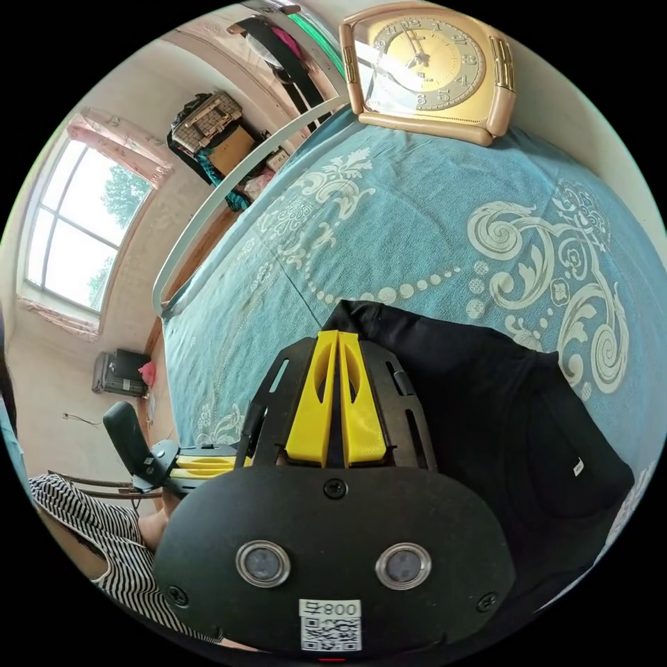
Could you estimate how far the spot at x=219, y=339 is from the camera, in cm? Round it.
Estimated at 38 centimeters.

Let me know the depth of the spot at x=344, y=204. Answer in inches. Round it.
It's about 12 inches away.

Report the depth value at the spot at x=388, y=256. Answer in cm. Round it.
24 centimeters or so.

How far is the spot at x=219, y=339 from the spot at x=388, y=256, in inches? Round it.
I'd say 14 inches.

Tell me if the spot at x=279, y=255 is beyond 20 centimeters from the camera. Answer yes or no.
Yes

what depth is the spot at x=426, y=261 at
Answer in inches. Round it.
I'd estimate 8 inches.

